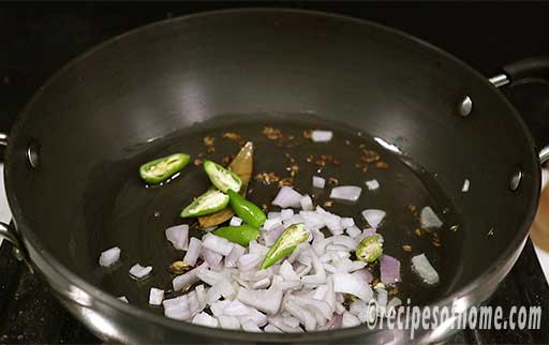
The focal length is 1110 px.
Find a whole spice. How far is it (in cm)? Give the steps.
Location: (245, 177)
Opposite edges: (209, 226), (252, 143)
Size in the image = sqrt((252 - 209)^2 + (226 - 143)^2) = 93 px
Actual size ≈ 4.8 cm
Depth = focal length * actual size / size in the image = 1110 * 4.8 / 93 = 57.3 cm
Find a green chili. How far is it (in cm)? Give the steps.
Location: (163, 167)
Opposite edges: (142, 177), (190, 156)
Size in the image = sqrt((190 - 142)^2 + (177 - 156)^2) = 52 px
Actual size ≈ 2.7 cm
Depth = focal length * actual size / size in the image = 1110 * 2.7 / 52 = 57.6 cm
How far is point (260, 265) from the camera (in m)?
0.517
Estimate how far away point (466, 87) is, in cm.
57.2
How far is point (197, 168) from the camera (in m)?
0.578
